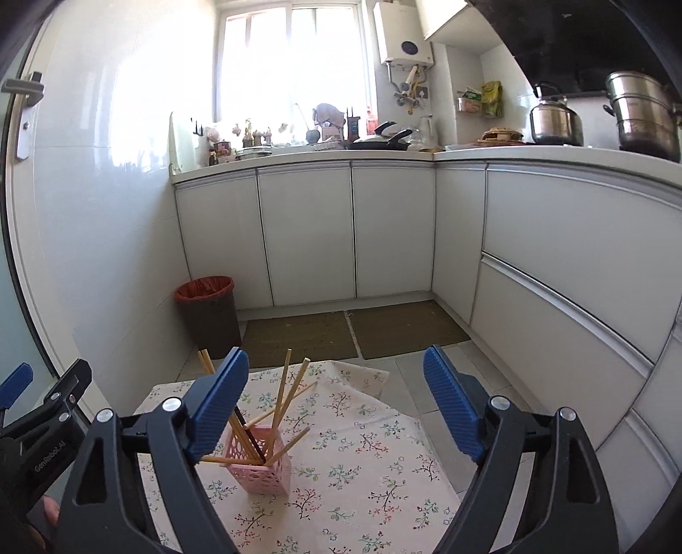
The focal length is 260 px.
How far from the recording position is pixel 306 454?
0.37 m

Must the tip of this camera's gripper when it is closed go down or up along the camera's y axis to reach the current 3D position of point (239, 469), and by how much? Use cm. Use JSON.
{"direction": "down", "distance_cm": 21.0}

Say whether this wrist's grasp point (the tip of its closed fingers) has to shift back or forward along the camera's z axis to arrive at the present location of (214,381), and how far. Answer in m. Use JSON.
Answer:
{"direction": "back", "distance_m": 0.045}

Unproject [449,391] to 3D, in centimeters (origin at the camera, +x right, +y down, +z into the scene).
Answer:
(4.2, 4.1, 8.7)

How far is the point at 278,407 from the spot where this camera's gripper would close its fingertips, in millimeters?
227

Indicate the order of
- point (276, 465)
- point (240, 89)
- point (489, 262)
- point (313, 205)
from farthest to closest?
1. point (240, 89)
2. point (313, 205)
3. point (489, 262)
4. point (276, 465)

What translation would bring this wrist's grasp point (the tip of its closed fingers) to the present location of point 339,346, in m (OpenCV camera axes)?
(0.009, 0.233, 0.948)

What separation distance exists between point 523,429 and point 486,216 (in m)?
0.90

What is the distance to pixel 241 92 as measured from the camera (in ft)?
4.48

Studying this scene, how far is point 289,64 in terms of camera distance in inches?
52.55

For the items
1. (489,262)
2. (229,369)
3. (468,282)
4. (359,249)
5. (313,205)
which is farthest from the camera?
(359,249)

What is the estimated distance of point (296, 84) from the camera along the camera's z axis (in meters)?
1.40

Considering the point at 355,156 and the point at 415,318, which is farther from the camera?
the point at 415,318

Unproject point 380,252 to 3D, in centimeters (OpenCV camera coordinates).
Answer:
(20.1, -13.7, 121.0)

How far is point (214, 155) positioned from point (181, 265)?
72.9cm

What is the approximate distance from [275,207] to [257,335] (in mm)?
581

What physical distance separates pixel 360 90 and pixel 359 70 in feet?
0.58

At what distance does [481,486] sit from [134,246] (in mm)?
989

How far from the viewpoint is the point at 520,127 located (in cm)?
98.3

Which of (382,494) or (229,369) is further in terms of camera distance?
(382,494)

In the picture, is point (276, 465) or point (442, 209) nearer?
point (276, 465)

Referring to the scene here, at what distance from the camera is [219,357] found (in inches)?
40.28

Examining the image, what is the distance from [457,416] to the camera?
0.252ft

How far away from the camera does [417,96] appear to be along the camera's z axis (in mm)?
1375

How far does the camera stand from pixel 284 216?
109.4cm

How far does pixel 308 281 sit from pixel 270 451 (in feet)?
3.17

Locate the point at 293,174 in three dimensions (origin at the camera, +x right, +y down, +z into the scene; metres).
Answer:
(-0.185, -0.452, 1.030)
